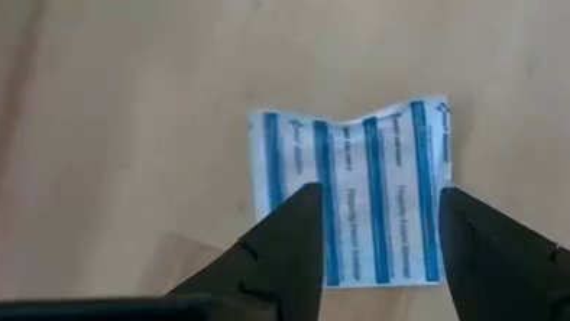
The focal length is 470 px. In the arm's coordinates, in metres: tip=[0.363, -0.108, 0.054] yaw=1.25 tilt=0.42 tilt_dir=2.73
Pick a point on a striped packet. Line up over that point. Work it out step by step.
Striped packet: pixel (375, 156)
Where the gripper would land: (370, 192)
Gap right in the image ~ 0.002 m
Gap up in the image ~ 0.011 m
Image right, in the arm's axes = (cos(yaw), sin(yaw)) = (cos(1.25), sin(1.25)) = (0.315, 0.949)
Image up, in the arm's axes = (-sin(yaw), cos(yaw)) = (-0.949, 0.315)
Move = gap right * image right + gap up * image up = 0.002 * (0.315, 0.949) + 0.011 * (-0.949, 0.315) = (-0.010, 0.005) m
Goal = tip + move = (0.363, -0.108) + (-0.010, 0.005) = (0.353, -0.103) m
Distance to move = sqrt((-0.010)**2 + 0.005**2) = 0.011 m
Already lined up (within 0.02 m)? 0.011 < 0.02, so yes
